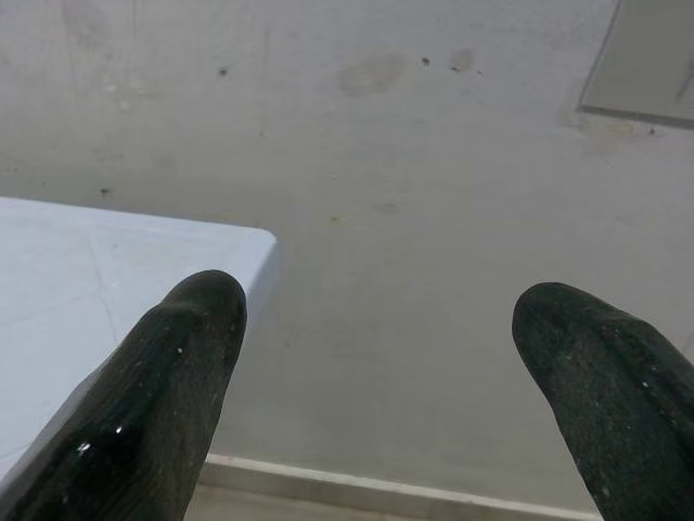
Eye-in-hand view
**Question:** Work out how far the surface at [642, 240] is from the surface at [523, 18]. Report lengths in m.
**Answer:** 0.34

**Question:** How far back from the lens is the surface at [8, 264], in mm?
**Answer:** 374

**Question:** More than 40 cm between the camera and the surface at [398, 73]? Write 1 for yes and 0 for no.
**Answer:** 1

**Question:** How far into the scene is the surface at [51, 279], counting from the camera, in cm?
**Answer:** 36

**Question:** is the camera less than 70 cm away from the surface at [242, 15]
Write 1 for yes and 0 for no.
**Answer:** 1

